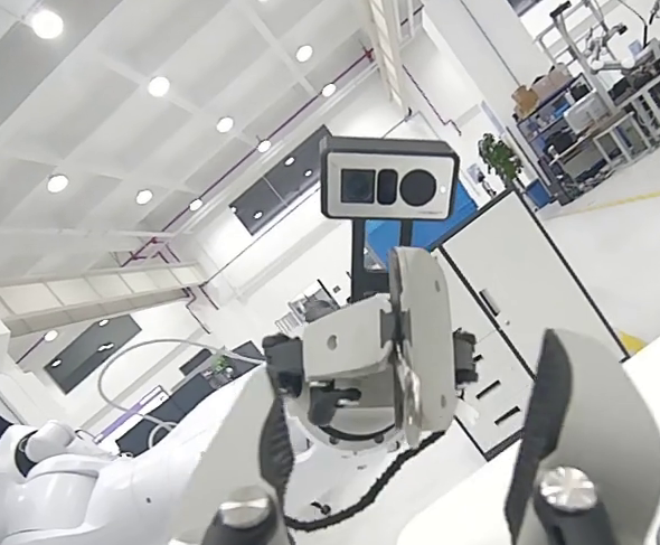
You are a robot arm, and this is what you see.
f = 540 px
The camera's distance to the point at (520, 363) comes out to 2.1 m.
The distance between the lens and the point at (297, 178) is 7.0 m.
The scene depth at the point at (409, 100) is 6.9 m.
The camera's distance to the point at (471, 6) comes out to 5.8 m.
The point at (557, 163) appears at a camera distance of 6.2 m.
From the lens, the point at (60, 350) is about 6.6 m away.
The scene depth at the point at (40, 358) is 6.5 m.
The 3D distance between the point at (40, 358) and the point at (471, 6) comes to 6.2 m.
